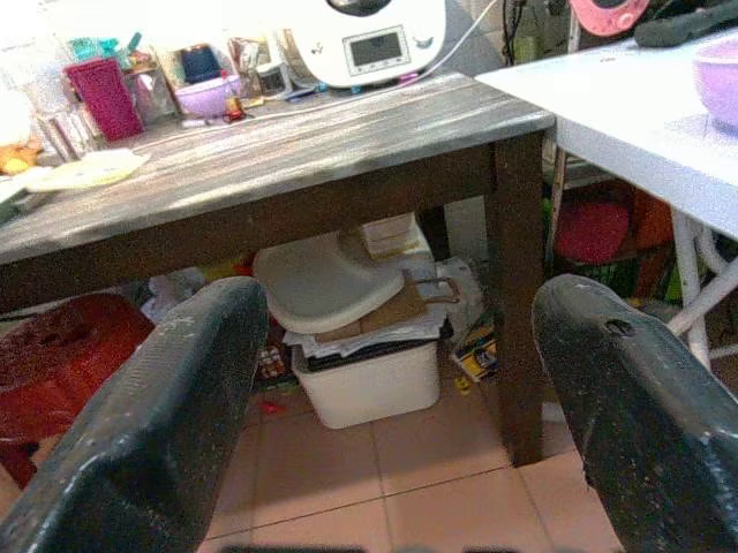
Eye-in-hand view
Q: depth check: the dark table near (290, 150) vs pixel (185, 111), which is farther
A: pixel (185, 111)
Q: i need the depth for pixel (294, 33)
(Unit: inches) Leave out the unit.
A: 33.9
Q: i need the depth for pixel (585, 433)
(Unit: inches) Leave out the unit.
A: 3.2
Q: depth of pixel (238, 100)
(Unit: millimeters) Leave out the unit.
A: 897
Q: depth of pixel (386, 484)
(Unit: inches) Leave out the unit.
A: 38.0
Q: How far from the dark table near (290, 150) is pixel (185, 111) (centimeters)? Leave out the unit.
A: 56.8
